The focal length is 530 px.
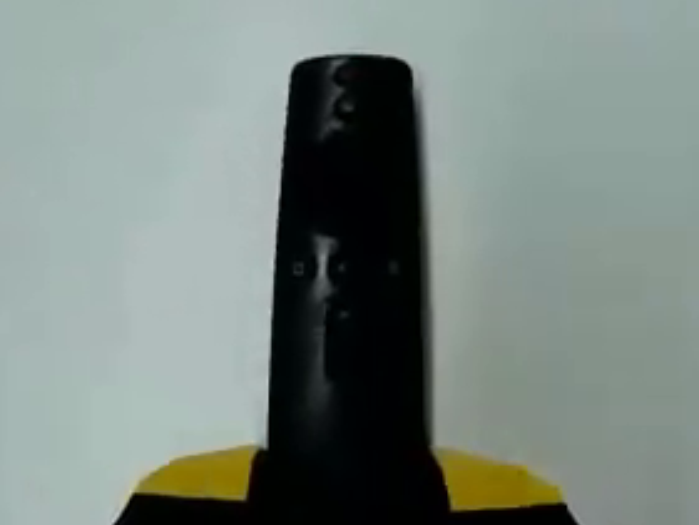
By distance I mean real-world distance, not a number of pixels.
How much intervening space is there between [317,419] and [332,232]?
0.044m

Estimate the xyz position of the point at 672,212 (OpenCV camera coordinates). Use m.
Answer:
(0.104, -0.013, 0.147)

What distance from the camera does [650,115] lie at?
157 mm

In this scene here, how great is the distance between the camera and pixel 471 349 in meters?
0.139

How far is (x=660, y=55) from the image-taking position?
0.164 meters

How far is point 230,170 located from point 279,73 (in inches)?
1.51

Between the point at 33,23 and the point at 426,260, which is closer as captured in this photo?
the point at 426,260

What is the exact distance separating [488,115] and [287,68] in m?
0.069

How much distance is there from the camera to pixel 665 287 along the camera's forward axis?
14.0 centimetres

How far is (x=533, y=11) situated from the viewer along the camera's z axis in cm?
17.1

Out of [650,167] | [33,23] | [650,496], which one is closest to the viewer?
[650,496]

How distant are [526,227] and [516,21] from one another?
0.080 m

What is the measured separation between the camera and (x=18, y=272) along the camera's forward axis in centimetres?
15.1

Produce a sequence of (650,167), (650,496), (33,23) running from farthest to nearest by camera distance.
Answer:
(33,23)
(650,167)
(650,496)

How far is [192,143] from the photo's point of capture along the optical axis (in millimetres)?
161

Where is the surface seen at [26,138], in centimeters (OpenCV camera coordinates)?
(-12.1, -4.2, 16.5)

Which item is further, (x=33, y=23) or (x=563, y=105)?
(x=33, y=23)

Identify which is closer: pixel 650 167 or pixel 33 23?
pixel 650 167

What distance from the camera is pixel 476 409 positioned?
135 millimetres

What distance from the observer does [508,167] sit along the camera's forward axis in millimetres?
153

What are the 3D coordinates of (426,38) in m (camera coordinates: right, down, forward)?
(0.027, -0.077, 0.168)

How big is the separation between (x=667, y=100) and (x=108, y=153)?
198 millimetres

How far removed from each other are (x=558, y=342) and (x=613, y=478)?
4.4 cm
